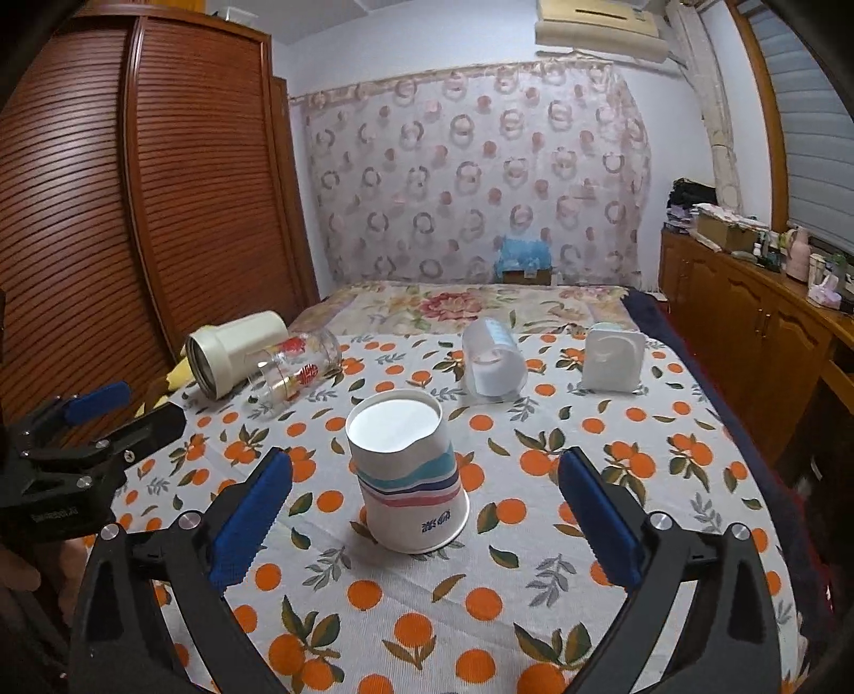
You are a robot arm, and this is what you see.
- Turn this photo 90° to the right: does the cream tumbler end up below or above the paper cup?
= above
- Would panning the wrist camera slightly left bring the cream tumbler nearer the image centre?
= yes
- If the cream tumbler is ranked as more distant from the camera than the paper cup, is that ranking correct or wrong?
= correct
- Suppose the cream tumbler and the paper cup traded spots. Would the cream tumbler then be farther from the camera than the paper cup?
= no
